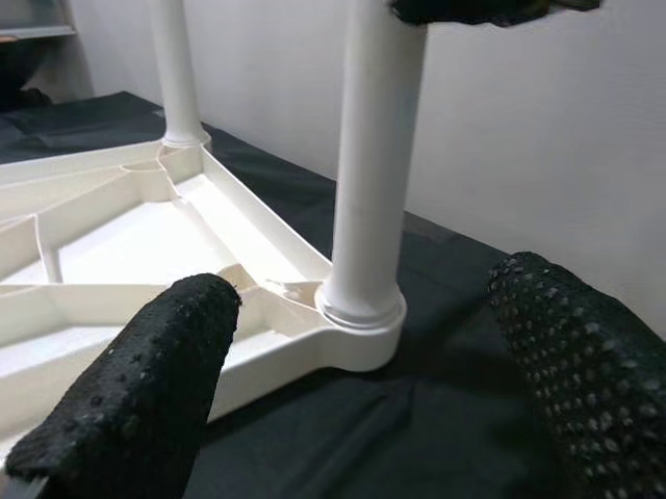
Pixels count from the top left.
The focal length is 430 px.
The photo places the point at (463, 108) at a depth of 49.4cm.
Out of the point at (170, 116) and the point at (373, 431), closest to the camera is the point at (373, 431).
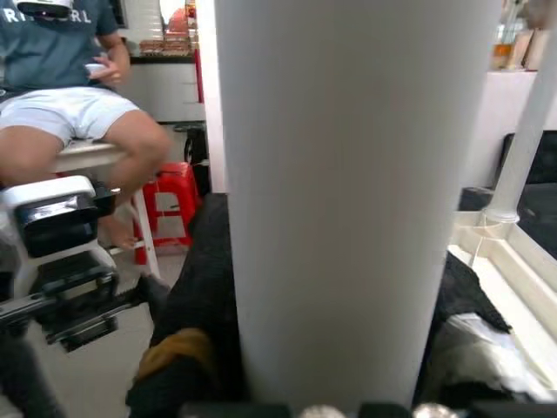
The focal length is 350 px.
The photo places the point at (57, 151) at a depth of 101.9cm.
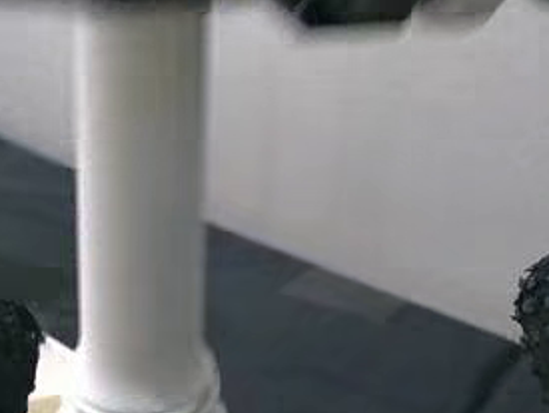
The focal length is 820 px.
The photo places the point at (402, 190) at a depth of 52.1cm.
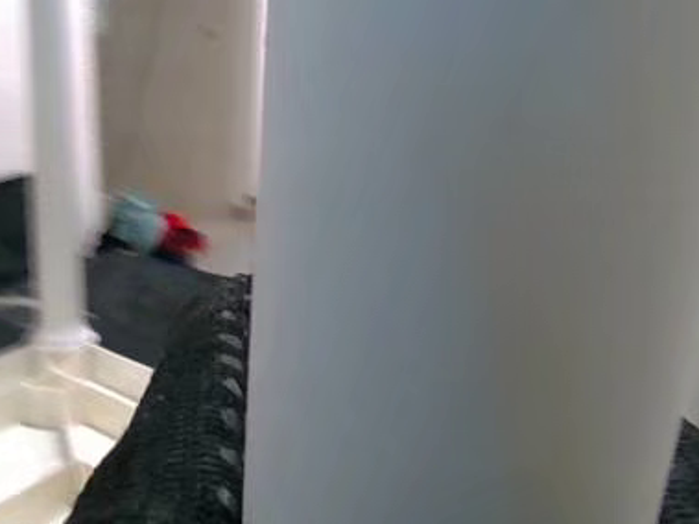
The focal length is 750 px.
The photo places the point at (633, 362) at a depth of 6.3cm.
